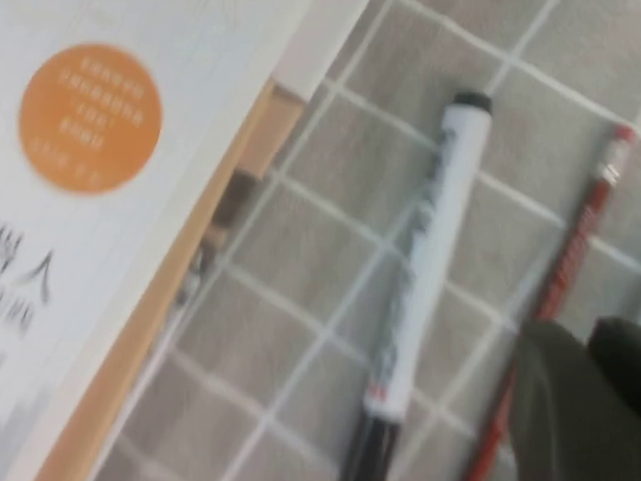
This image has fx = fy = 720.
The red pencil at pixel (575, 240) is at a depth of 24.3 centimetres.
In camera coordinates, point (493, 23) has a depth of 25.2 centimetres.
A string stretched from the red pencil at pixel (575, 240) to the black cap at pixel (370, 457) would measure 10.2 centimetres.
